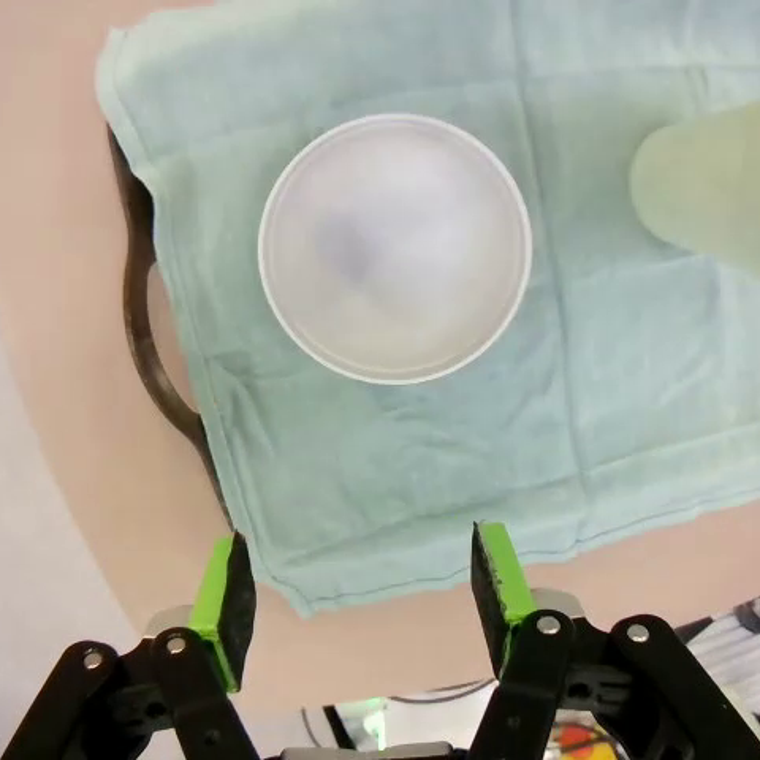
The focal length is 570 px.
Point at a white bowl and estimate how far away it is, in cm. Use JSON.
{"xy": [396, 238], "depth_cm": 27.8}
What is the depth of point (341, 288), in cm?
28.6
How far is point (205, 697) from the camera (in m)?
0.08
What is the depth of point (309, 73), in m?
0.25
